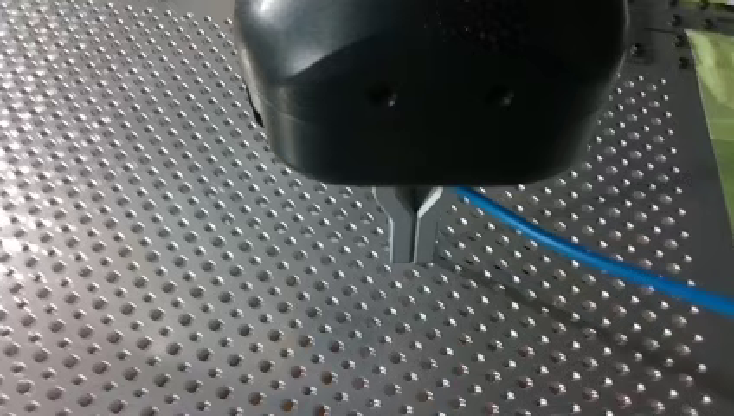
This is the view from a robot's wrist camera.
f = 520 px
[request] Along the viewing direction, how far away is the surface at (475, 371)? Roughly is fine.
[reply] About 332 mm.
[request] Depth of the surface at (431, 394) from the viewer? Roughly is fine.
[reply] About 324 mm.
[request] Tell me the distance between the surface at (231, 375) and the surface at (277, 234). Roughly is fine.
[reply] About 103 mm.
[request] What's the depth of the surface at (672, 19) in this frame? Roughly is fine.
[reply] About 510 mm.
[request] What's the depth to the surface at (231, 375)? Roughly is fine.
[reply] About 329 mm.
